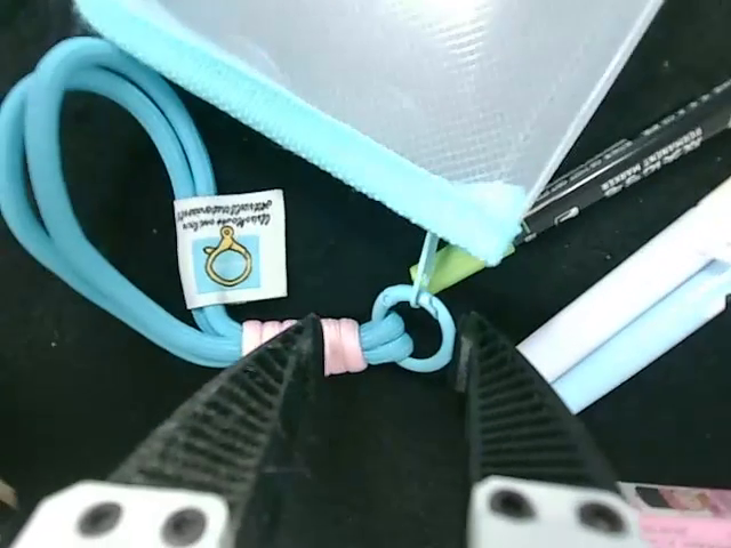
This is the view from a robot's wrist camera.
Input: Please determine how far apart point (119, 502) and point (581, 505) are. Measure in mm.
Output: 67
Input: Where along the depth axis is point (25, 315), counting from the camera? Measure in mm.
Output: 159
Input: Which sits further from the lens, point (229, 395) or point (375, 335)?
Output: point (375, 335)
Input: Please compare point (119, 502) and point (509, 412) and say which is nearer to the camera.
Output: point (119, 502)
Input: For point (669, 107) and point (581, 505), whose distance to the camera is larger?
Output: point (669, 107)
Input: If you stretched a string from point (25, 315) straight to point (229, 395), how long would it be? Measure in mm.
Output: 97
